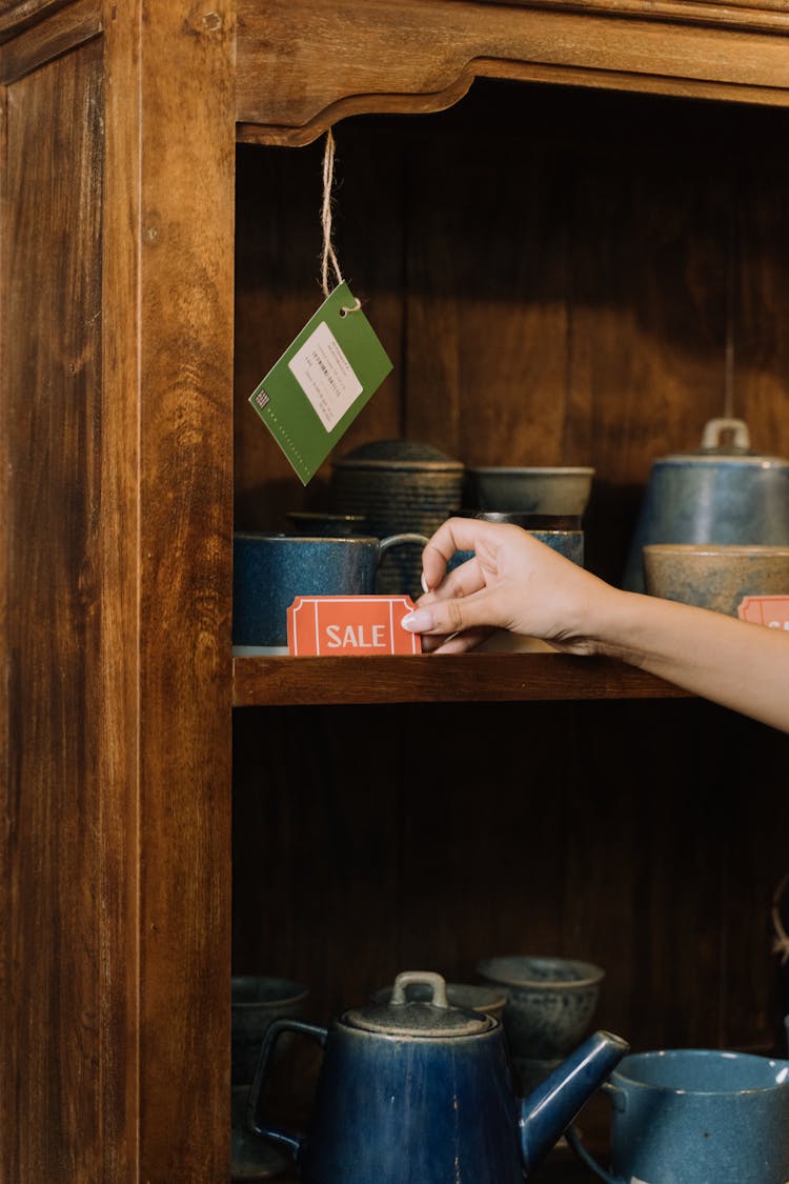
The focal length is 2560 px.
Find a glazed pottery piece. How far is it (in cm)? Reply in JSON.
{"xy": [300, 576], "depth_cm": 154.2}
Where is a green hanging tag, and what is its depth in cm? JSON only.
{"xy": [321, 382], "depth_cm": 153.8}
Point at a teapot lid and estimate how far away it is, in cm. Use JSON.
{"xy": [419, 1011], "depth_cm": 158.5}
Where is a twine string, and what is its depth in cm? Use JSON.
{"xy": [328, 227], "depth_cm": 154.1}
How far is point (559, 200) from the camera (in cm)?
192.1
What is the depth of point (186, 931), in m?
1.451
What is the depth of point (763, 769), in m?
2.017
